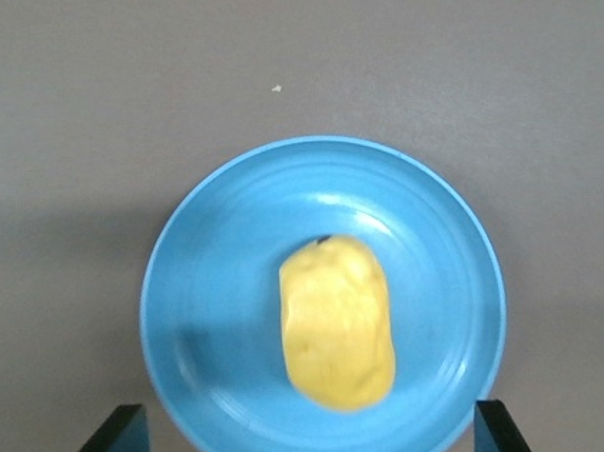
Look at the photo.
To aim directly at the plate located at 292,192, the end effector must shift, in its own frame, up.
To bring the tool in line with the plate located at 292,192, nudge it left.
